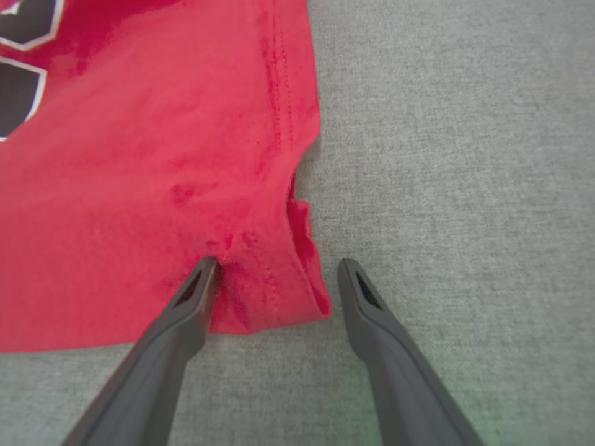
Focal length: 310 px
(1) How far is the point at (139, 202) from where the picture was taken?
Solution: about 10.1 centimeters
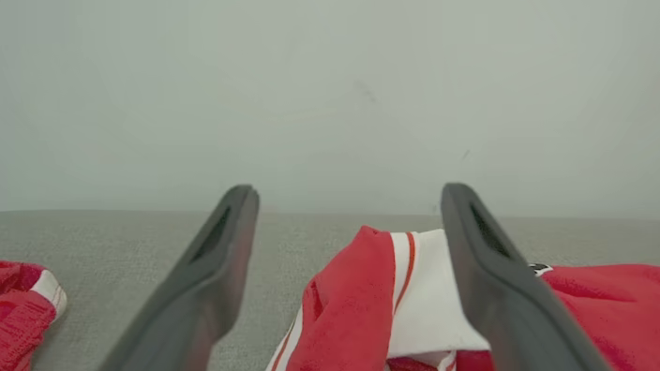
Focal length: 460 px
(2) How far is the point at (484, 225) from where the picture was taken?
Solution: about 9.1 centimeters
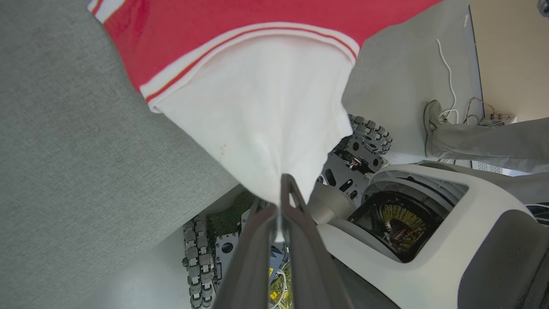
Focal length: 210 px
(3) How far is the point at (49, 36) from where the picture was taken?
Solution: about 13.9 centimeters
